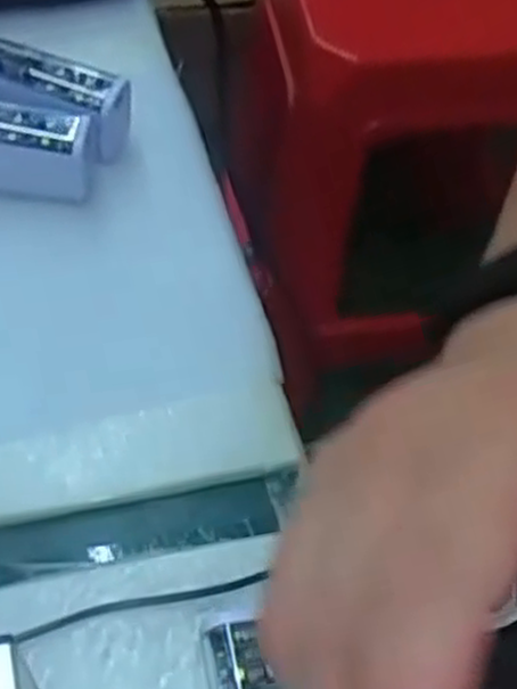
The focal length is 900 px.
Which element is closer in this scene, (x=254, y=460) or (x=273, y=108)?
(x=254, y=460)

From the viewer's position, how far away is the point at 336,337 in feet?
3.760

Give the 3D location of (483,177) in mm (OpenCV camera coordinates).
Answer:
(289, -214, 1214)

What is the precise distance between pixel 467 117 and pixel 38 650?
791mm

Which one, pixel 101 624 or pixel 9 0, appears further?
pixel 9 0

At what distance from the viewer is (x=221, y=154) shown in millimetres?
1299

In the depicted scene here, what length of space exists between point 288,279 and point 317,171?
154 millimetres

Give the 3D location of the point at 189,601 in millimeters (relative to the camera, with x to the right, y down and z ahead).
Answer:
(-26, 96, 329)

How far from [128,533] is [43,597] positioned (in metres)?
0.043

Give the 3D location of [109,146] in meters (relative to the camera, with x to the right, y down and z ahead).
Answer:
(-0.078, -0.103, 0.474)

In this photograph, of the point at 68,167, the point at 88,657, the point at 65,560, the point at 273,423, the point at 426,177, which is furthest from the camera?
the point at 426,177

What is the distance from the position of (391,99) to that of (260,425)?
2.007 ft

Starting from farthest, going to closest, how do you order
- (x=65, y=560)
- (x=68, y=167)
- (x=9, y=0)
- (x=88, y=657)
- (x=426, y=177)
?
1. (x=426, y=177)
2. (x=9, y=0)
3. (x=68, y=167)
4. (x=65, y=560)
5. (x=88, y=657)

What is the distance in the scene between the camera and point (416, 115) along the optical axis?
0.945 meters

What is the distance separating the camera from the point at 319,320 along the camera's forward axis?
3.698 ft

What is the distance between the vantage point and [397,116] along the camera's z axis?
934mm

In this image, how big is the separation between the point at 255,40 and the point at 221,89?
77mm

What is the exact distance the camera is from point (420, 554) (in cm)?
17.1

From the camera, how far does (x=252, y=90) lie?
4.189 feet

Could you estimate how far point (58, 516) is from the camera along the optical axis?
35.8cm

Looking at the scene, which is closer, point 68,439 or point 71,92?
point 68,439

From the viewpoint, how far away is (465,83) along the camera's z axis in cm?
93.2

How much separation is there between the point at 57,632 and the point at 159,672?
0.040 m
